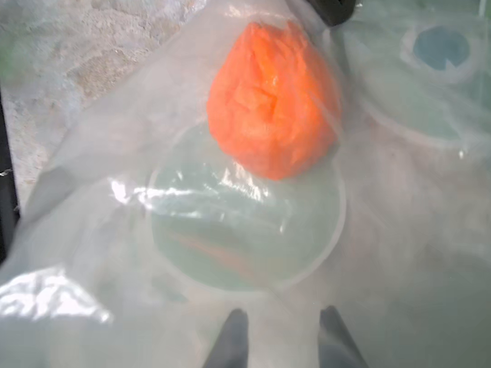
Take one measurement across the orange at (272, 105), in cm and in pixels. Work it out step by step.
Physical size ≈ 6.4 cm
Opposite edges: (231, 48), (314, 162)
Size in the image = √((314 - 231)² + (162 - 48)²) = 141 px
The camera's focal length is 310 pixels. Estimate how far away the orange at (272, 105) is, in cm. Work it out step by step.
Distance = focal length · physical size / size in the image = 310 · 6.4 / 141 = 14.1 cm
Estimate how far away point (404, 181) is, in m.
0.158
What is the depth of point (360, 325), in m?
0.144
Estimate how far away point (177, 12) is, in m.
0.220
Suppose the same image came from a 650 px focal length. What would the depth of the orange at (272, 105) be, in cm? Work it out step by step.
Distance = focal length · physical size / size in the image = 650 · 6.4 / 141 = 29.5 cm
